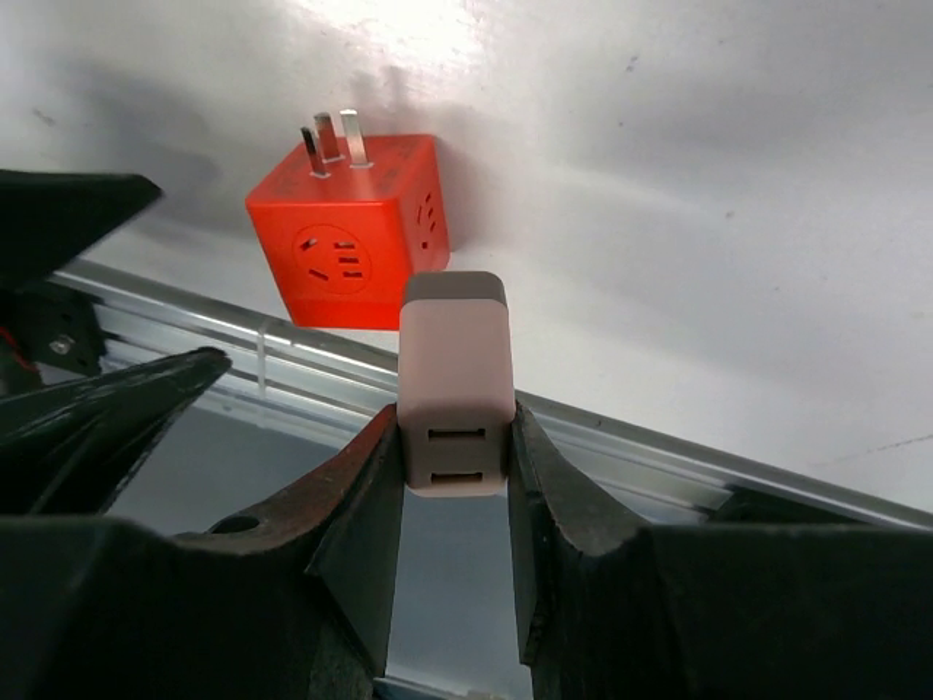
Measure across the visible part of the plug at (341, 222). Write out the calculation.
Real span ≈ 7.5 cm
Opposite edges: (258, 235), (441, 208)
Span in pixels = √((441 − 258)² + (235 − 208)²) = 185 px
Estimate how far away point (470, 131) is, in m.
0.23
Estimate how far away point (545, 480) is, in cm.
9.3
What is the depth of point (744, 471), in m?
0.34
